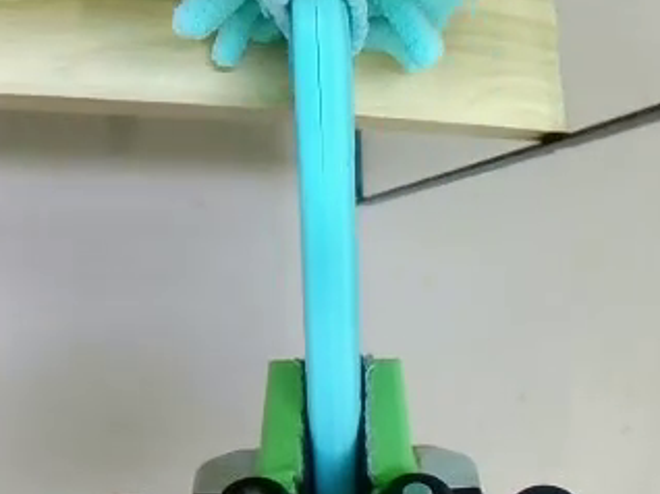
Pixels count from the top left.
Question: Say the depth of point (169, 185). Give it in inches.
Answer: 12.9 inches

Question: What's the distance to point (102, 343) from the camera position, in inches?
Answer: 12.3 inches

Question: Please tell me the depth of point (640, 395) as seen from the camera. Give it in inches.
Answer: 16.8 inches

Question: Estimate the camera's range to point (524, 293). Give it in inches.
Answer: 15.6 inches

